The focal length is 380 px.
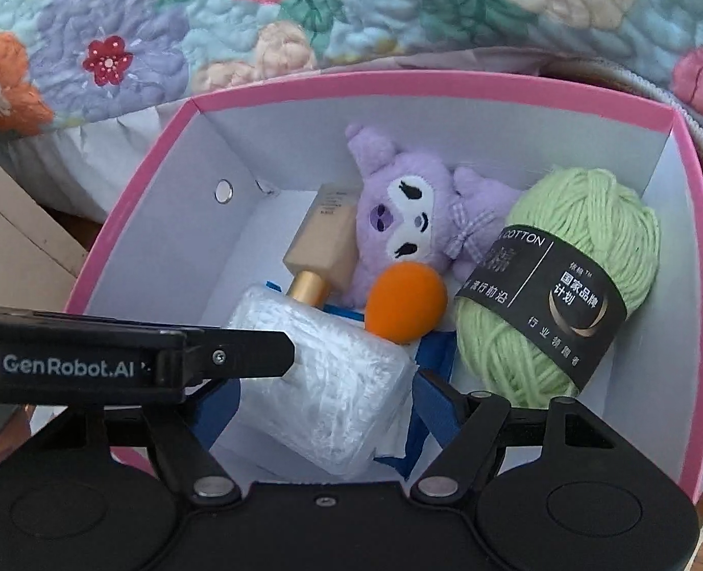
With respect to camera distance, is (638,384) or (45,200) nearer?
(638,384)

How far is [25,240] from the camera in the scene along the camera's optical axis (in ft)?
0.891

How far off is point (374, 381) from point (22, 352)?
0.121 metres

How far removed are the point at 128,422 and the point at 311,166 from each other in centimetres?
21.0

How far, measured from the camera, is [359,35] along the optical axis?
185mm

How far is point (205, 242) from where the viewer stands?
0.260 metres

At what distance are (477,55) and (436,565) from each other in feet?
0.672

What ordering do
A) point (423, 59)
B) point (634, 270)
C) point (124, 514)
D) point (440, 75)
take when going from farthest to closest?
point (423, 59), point (440, 75), point (634, 270), point (124, 514)

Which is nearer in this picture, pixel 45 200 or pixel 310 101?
pixel 310 101

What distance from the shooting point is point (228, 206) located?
273 millimetres

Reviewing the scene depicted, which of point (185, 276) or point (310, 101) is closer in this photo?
point (310, 101)

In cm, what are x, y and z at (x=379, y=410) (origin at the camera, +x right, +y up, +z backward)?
(1.1, -4.9, -14.3)

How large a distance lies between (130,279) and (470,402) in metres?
0.203

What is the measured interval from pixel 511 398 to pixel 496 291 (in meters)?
0.043

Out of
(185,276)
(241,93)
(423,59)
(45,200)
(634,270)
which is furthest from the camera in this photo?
(45,200)

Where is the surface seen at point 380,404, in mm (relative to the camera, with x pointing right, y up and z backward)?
(12, -46, -143)

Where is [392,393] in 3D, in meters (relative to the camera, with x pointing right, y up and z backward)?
(0.016, -0.043, -0.146)

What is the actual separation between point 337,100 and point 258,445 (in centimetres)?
20.4

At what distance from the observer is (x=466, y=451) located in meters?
0.067

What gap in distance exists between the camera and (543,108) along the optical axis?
13.9 cm

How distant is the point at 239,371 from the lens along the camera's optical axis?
4.21 inches

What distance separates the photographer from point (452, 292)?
203mm

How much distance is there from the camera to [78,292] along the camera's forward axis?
17.3cm
